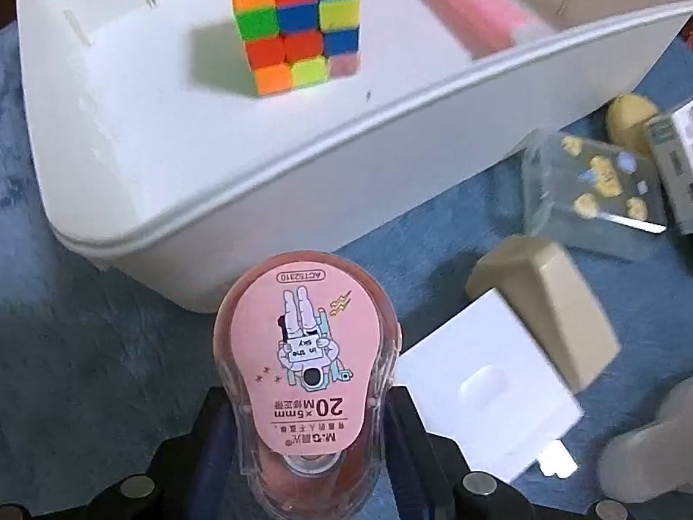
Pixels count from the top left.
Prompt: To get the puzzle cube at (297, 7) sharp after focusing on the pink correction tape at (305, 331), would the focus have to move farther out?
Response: Yes

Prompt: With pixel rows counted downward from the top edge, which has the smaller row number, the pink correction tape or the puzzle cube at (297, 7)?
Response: The puzzle cube

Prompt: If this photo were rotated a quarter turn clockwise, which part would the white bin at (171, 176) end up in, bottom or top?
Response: Top

